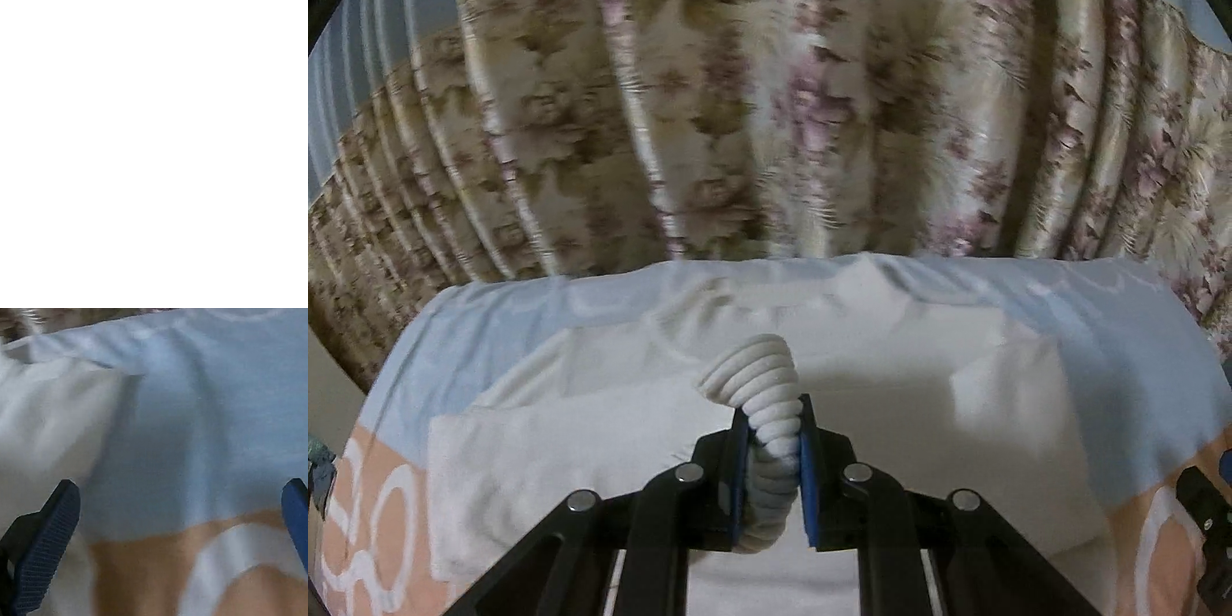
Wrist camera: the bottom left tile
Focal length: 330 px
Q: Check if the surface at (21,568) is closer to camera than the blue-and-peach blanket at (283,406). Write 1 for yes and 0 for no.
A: 1
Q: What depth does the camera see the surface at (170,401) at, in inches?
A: About 9.4 in.
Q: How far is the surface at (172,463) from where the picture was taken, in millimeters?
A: About 210 mm.
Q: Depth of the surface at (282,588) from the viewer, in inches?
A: About 6.0 in.
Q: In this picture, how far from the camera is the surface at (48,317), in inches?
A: About 18.1 in.
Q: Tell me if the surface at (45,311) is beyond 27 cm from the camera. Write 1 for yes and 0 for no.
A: 1
